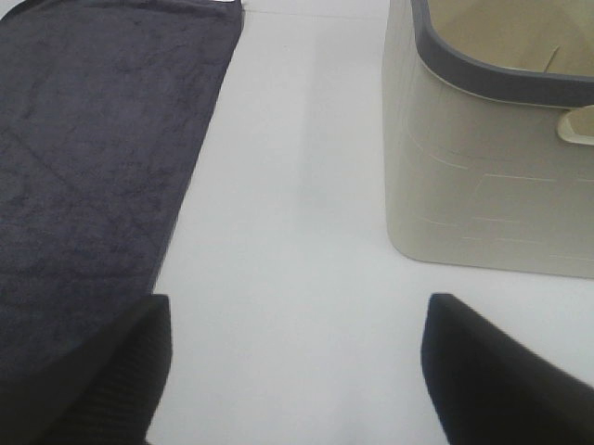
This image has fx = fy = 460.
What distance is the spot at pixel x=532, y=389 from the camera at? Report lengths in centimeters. 7.6
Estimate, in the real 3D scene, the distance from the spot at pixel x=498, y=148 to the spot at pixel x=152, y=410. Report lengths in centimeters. 25.6
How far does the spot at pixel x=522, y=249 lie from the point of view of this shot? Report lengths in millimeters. 377
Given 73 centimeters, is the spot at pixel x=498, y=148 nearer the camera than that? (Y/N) Y
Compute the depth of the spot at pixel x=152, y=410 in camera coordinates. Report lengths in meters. 0.109
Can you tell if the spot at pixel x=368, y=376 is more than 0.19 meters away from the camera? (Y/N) Y
